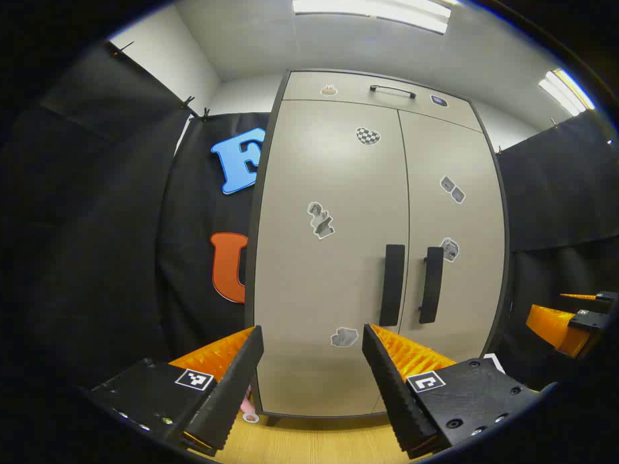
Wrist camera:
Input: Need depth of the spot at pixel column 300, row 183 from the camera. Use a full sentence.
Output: From where the picture was taken, the spot at pixel column 300, row 183 is about 12.9 inches away.
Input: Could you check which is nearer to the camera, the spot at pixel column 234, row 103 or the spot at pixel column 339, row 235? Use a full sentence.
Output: When the spot at pixel column 234, row 103 and the spot at pixel column 339, row 235 are compared by distance to the camera, the closer is the spot at pixel column 339, row 235.
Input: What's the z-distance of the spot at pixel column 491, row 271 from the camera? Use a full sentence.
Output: Relative to the camera, the spot at pixel column 491, row 271 sits at a depth of 11.6 inches.
